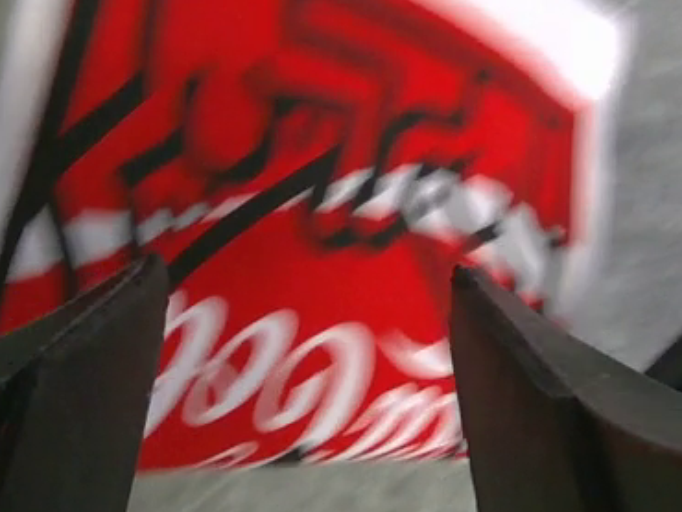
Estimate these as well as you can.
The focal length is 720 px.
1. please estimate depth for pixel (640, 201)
It's roughly 0.439 m from the lens.
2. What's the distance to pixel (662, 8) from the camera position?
Estimated at 0.414 m.
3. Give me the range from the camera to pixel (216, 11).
Its depth is about 0.207 m.
